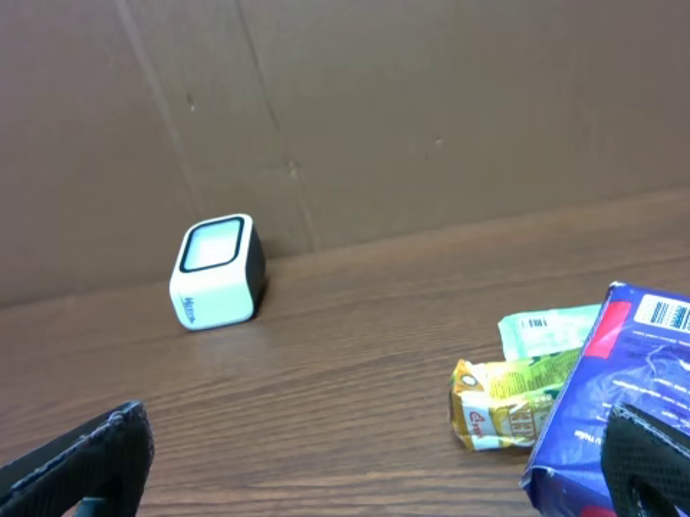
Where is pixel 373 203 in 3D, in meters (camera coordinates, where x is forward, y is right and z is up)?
(0.631, 0.039, 0.075)

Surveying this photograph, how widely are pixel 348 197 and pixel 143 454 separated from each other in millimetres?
553

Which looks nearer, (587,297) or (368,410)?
(368,410)

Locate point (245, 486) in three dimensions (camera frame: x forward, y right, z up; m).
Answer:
(0.327, -0.069, -0.158)

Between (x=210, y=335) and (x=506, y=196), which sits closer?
(x=210, y=335)

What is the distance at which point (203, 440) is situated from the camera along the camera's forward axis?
0.380 metres

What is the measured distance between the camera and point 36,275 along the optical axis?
769 mm

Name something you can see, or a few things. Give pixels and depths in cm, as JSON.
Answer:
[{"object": "white barcode", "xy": [676, 315], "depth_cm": 20.9}]

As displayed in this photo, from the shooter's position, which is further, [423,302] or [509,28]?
[509,28]

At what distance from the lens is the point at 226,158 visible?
634mm

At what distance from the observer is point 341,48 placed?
1.803 ft

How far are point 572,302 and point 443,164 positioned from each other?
0.256m

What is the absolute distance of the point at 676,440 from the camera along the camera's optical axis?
0.234ft

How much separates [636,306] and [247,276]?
1.302 ft

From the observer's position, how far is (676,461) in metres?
0.069

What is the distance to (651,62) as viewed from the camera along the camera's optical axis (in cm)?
50.3

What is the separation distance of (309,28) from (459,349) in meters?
0.404

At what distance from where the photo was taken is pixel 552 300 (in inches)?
16.53
